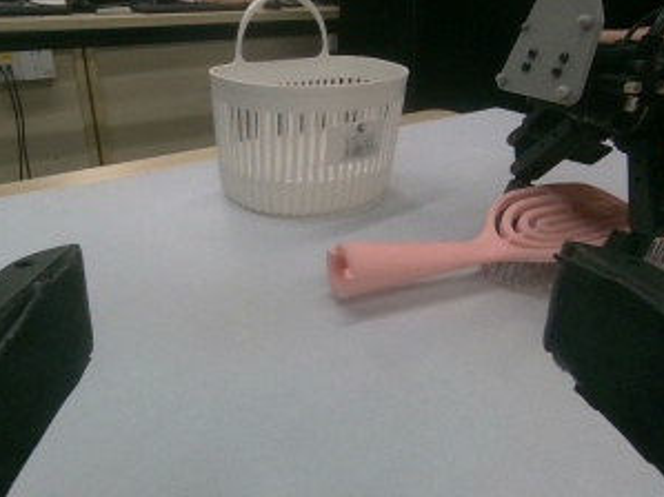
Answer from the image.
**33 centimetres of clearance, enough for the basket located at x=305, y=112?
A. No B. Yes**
B

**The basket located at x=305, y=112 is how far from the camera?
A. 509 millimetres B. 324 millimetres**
B

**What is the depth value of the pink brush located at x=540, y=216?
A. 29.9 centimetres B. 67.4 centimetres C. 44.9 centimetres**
A

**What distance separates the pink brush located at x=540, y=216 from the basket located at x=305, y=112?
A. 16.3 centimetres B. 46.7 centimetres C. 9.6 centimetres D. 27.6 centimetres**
A

